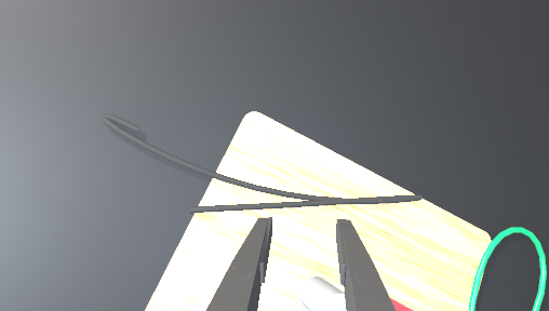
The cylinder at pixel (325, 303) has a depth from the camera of 32.1 cm.
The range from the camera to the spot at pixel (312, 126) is 39.5 cm.
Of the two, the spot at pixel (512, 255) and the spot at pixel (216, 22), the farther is the spot at pixel (512, 255).
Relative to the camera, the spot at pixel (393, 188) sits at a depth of 41.3 cm.
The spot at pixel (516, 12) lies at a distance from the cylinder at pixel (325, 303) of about 46.1 cm.
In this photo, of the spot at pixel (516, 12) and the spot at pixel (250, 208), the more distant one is the spot at pixel (516, 12).
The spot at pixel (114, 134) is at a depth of 34.9 cm.
